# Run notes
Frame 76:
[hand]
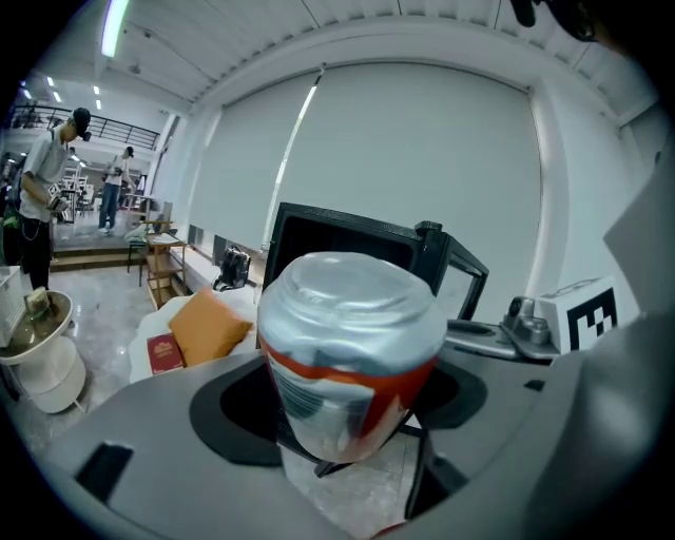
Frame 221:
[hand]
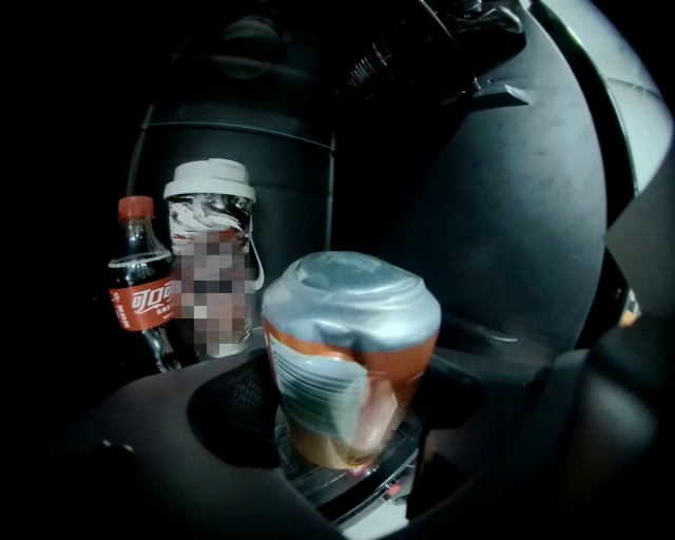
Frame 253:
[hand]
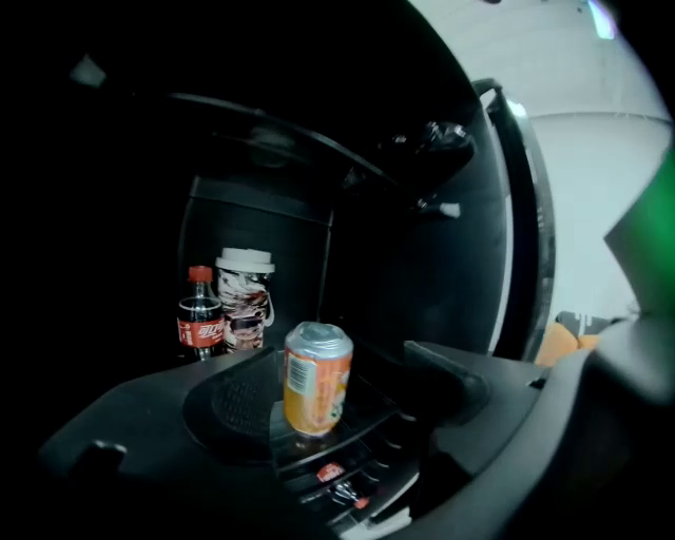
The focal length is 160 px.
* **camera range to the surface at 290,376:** 12 cm.
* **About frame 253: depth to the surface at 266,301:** 23 cm.
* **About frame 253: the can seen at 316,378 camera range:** 12 cm.
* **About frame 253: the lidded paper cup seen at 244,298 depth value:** 20 cm.
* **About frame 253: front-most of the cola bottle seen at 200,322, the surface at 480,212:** The surface at 480,212.
